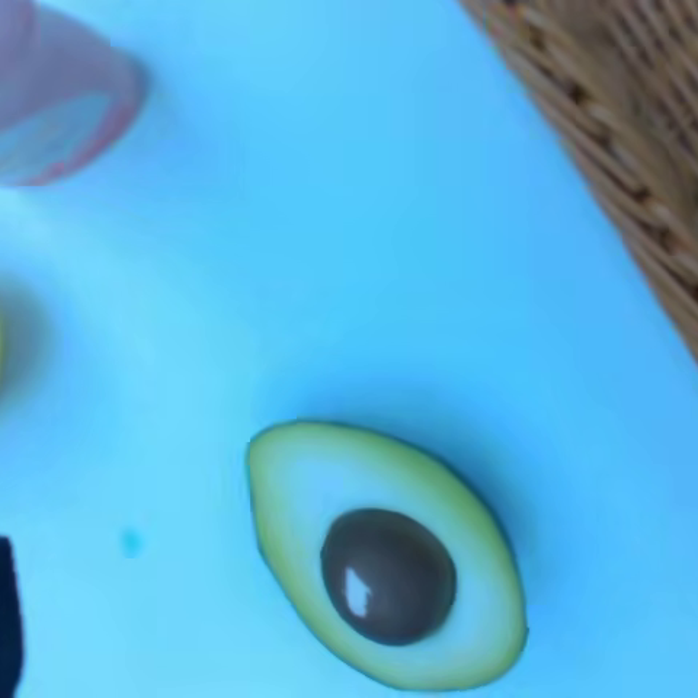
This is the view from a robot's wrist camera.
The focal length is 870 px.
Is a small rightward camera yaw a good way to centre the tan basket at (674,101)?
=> yes
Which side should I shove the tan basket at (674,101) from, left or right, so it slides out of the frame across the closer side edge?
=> left
